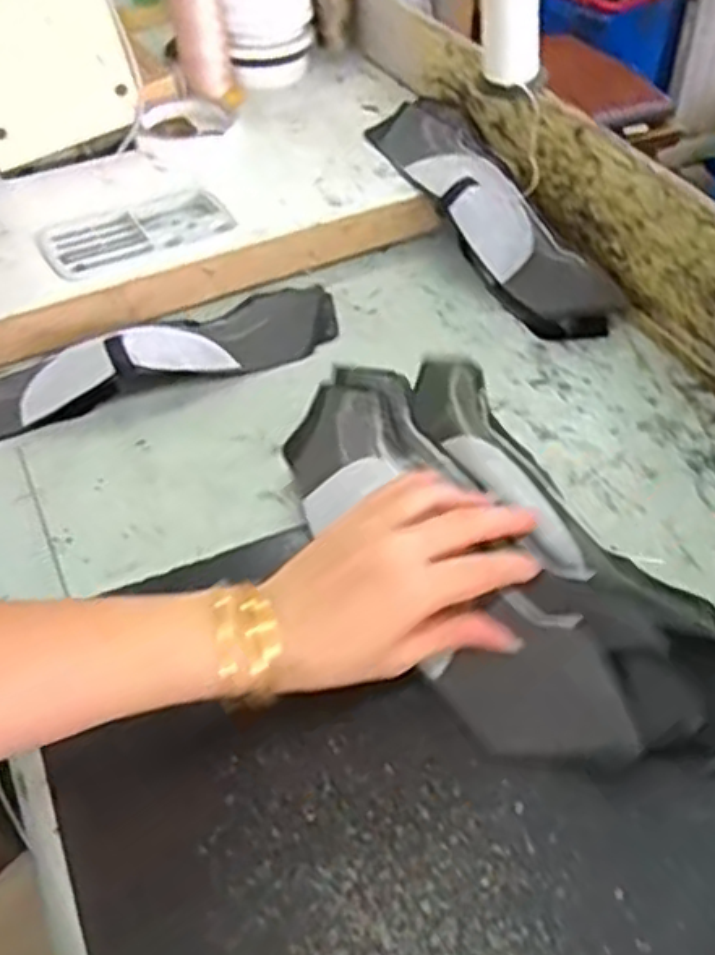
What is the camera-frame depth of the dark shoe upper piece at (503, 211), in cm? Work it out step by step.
Opposite edges: (396, 111), (597, 337)
Actual size across the line of sight ≈ 25.8 cm
Size in pixels = √((597 − 396)² + (337 − 111)²) = 302 px
Focal length ≈ 910 px
Distance from the camera = focal length × actual size / size in pixels = 910 × 25.8 / 302 = 77.7 cm
